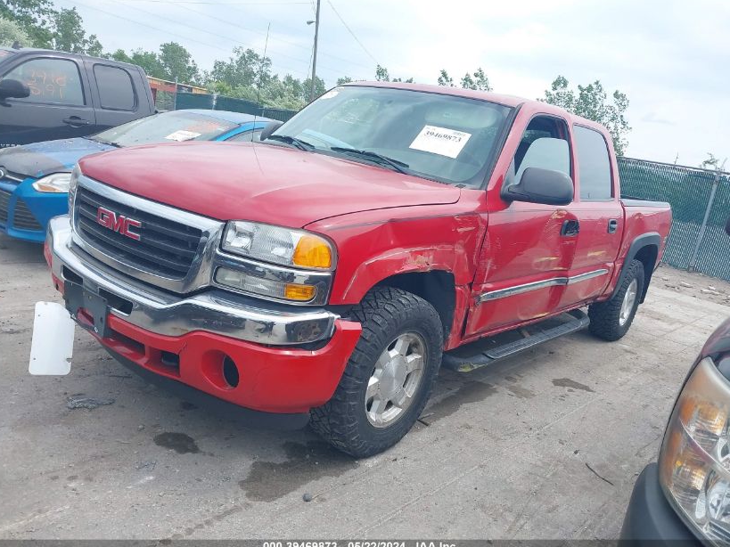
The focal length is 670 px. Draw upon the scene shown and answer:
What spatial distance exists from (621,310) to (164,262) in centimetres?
454

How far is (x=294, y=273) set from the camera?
8.68 feet

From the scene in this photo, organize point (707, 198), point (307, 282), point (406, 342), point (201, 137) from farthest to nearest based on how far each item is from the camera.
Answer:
point (707, 198) → point (201, 137) → point (406, 342) → point (307, 282)

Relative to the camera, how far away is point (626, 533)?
6.13 ft

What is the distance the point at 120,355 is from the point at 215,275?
2.29 ft

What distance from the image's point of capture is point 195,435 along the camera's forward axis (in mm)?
3297

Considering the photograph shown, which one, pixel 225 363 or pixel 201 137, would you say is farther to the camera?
pixel 201 137

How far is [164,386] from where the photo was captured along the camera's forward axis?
2.94 metres

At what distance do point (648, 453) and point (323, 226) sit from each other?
8.35 ft

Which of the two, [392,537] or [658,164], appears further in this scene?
[658,164]

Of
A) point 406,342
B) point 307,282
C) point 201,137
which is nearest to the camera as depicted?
point 307,282

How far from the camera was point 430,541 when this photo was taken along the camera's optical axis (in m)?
2.72

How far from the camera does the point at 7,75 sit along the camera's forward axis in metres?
7.24

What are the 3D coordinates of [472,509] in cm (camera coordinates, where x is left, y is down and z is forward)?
(-48, 106, 300)

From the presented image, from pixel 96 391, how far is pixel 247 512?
1.36 meters

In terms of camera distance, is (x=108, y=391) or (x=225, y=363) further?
(x=108, y=391)

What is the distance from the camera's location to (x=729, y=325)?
6.68 ft

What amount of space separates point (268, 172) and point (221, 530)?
156 cm

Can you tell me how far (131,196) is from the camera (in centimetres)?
298

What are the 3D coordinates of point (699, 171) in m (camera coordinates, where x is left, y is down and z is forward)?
(-6.03, -1.84, 12.05)

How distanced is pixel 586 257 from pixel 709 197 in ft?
28.1

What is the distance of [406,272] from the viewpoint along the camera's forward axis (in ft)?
10.2

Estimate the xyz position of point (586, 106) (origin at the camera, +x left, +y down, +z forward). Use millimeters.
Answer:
(-12094, -9145, 36556)
